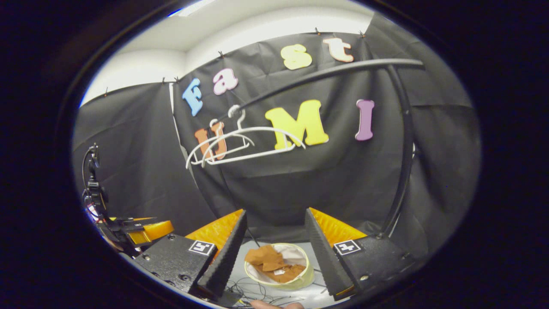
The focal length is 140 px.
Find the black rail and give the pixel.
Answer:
[326, 73]

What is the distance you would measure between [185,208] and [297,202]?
681 millimetres

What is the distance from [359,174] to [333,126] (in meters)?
0.312

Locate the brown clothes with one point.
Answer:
[272,262]

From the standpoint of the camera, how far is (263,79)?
1.687 ft

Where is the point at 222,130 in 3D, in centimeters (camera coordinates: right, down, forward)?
(-25.5, -15.0, 61.8)

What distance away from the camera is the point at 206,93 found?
1.933 feet

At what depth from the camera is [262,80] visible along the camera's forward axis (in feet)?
1.693

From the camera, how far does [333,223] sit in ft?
0.338

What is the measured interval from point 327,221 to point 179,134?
874 millimetres

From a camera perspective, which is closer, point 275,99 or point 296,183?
point 275,99

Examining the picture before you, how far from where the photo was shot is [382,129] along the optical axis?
501mm

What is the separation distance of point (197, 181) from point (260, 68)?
0.821 m

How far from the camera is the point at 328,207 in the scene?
710 millimetres

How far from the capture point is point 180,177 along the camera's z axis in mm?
662

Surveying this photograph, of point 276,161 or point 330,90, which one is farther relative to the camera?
point 276,161

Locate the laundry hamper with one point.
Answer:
(303, 281)

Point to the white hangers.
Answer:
(240, 146)

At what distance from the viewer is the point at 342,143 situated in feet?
1.861

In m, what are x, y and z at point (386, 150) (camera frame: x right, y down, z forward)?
(0.570, -0.044, 0.534)

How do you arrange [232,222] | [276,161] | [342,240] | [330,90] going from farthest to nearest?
[276,161], [330,90], [232,222], [342,240]
